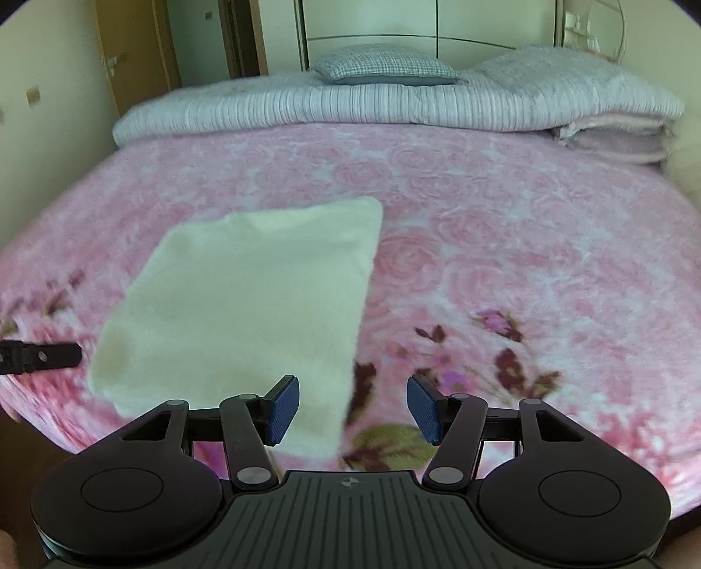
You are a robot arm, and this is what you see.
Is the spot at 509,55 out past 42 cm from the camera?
Yes
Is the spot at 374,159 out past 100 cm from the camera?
No
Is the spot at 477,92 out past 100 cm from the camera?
No
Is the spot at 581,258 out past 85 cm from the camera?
No
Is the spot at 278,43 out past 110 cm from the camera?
Yes
